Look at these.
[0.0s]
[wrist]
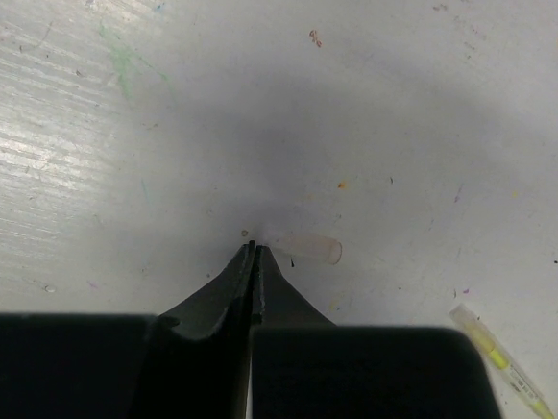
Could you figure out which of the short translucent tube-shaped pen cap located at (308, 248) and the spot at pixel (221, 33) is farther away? short translucent tube-shaped pen cap located at (308, 248)
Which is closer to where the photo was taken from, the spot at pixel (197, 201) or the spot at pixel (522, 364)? spot at pixel (197, 201)
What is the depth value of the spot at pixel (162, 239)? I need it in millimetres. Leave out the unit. 141
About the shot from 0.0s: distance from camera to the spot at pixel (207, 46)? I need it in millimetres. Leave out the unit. 121
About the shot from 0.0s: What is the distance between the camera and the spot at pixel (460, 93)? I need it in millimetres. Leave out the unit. 152
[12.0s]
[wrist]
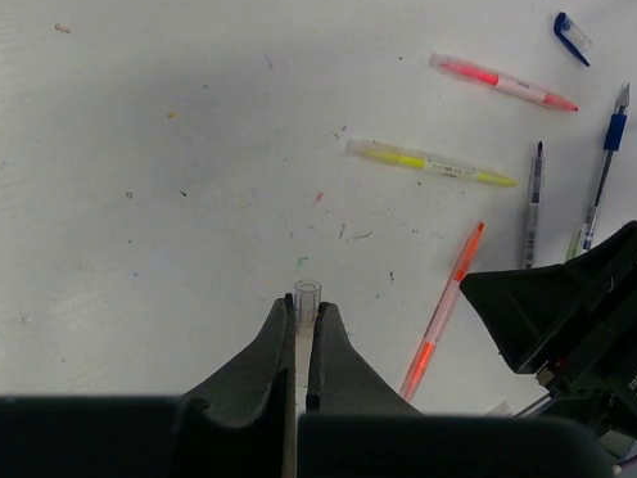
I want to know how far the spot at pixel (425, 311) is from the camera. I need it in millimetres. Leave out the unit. 354
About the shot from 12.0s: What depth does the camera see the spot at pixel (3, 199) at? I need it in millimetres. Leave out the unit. 221
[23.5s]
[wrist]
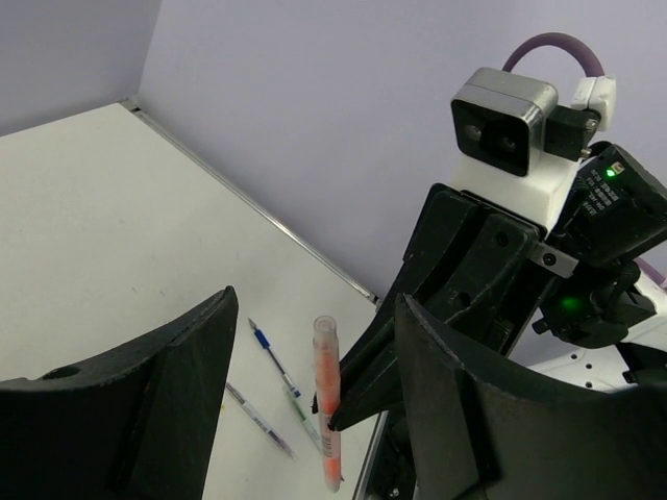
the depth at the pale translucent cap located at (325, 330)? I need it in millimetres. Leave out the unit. 145
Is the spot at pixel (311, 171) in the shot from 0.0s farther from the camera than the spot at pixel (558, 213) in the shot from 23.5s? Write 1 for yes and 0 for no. 0
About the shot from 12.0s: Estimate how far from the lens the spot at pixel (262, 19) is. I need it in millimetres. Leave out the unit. 257
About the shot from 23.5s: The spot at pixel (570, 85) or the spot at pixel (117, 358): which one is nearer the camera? spot at pixel (117, 358)
